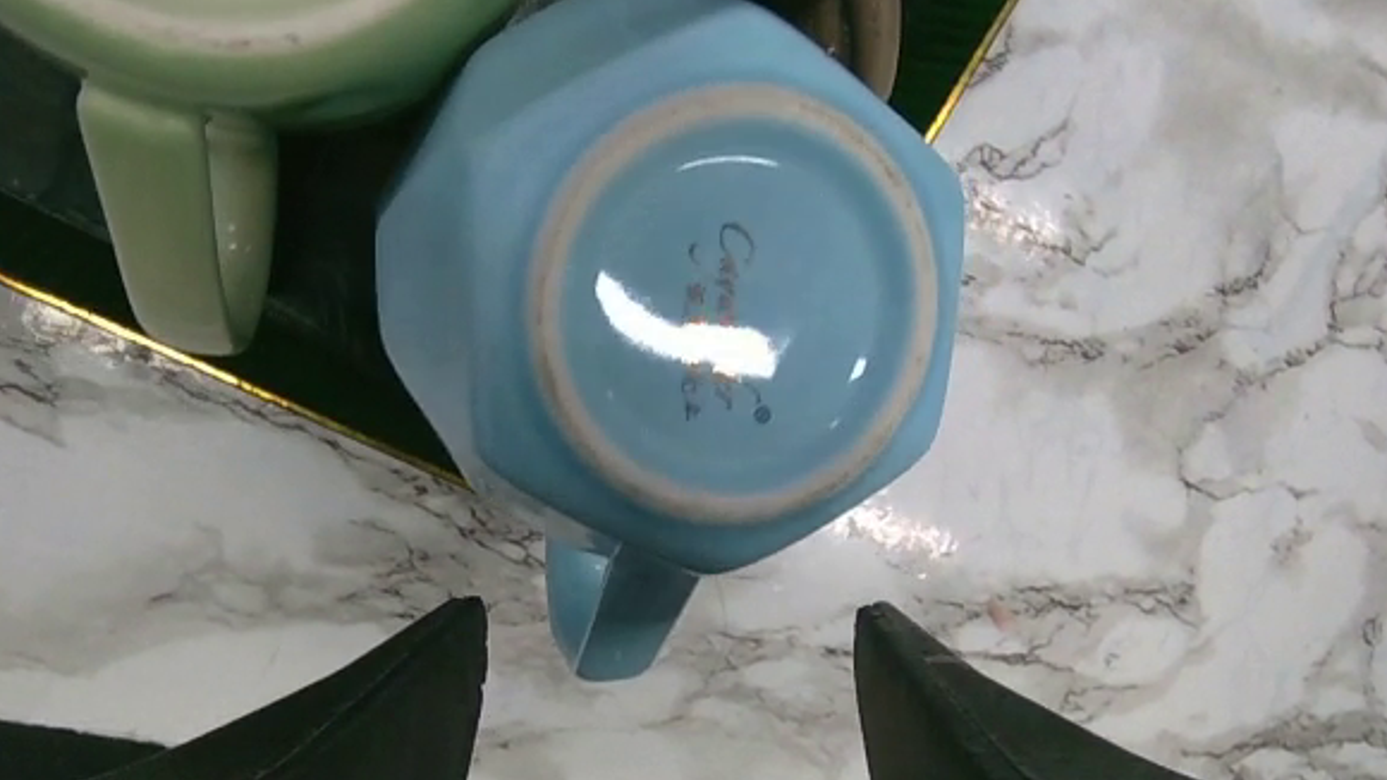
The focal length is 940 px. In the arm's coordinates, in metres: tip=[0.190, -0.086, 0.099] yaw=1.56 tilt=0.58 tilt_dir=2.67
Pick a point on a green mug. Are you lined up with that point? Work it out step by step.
Green mug: pixel (209, 37)
Going straight down, the gripper lands at: (663, 621)
Gap right in the image ≈ -0.052 m
Gap up in the image ≈ 0.083 m
Image right, in the arm's axes = (cos(yaw), sin(yaw)) = (cos(1.56), sin(1.56)) = (0.011, 1.000)
Image up, in the arm's axes = (-sin(yaw), cos(yaw)) = (-1.000, 0.011)
Move = gap right * image right + gap up * image up = -0.052 * (0.011, 1.000) + 0.083 * (-1.000, 0.011) = (-0.084, -0.051) m
New position = tip + move = (0.190, -0.086) + (-0.084, -0.051) = (0.106, -0.137) m
Length of the move = sqrt((-0.084)^2 + (-0.051)^2) = 0.098 m
Lined up (within 0.02 m)? 0.098 >= 0.02, so no
